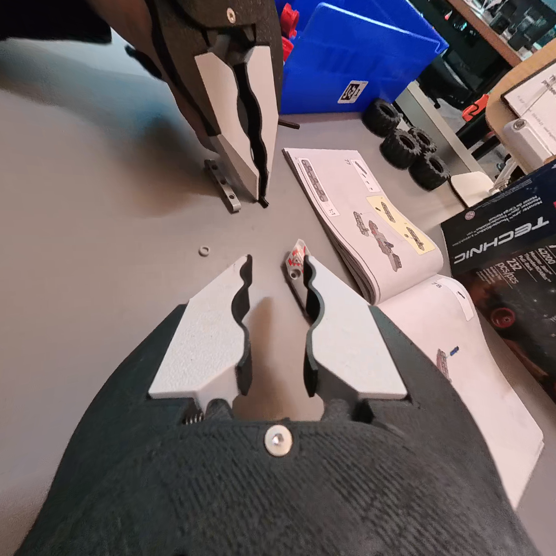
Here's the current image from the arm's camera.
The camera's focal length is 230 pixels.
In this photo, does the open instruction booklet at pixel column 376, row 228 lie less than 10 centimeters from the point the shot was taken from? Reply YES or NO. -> NO.
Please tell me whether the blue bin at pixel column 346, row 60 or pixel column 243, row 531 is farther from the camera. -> The blue bin at pixel column 346, row 60 is deeper.
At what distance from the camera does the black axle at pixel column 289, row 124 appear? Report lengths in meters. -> The camera is 0.283 meters from the black axle at pixel column 289, row 124.
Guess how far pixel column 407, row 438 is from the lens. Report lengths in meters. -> Its depth is about 0.054 meters.
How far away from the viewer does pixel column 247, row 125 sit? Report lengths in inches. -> Approximately 7.5 inches.
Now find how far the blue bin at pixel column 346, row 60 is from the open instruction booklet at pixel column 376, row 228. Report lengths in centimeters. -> 19.3 centimeters or so.
